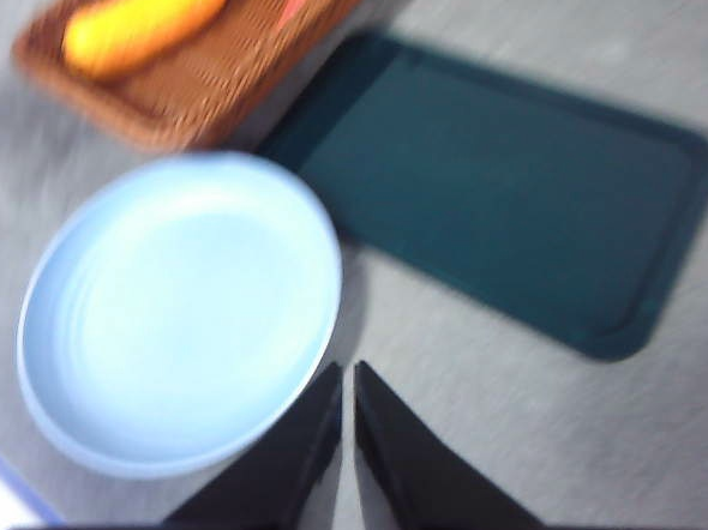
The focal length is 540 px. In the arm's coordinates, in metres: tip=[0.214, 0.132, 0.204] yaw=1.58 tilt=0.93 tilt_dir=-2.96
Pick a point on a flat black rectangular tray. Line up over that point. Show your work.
Flat black rectangular tray: pixel (516, 190)
Going straight down, the gripper lands at: (423, 486)
Offset right in the picture ≈ 0.070 m
Offset up in the picture ≈ 0.167 m
Picture right, in the arm's axes = (cos(yaw), sin(yaw)) = (cos(1.58), sin(1.58)) = (-0.009, 1.000)
Picture up, in the arm's axes = (-sin(yaw), cos(yaw)) = (-1.000, -0.009)
Move = offset right · picture right + offset up · picture up = 0.070 · (-0.009, 1.000) + 0.167 · (-1.000, -0.009) = (-0.168, 0.068) m
New position = tip + move = (0.214, 0.132) + (-0.168, 0.068) = (0.046, 0.200) m
Length of the move = √((-0.168)² + 0.068²) = 0.181 m
Lined up before moving (within 0.02 m)? 0.181 ≥ 0.02, so no
